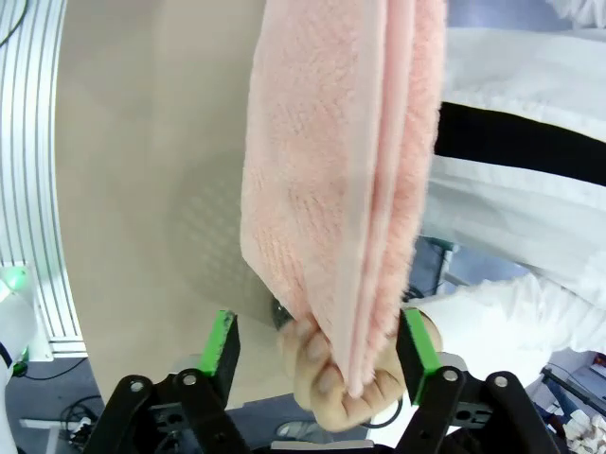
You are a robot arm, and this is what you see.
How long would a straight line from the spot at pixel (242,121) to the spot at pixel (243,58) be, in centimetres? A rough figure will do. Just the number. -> 10
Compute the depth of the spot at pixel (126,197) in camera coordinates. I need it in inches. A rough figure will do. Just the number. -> 19
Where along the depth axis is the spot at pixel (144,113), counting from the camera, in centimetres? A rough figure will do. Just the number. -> 45
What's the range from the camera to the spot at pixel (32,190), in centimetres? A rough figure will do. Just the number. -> 52
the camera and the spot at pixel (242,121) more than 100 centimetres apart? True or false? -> false
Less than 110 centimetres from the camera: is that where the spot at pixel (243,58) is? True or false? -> true
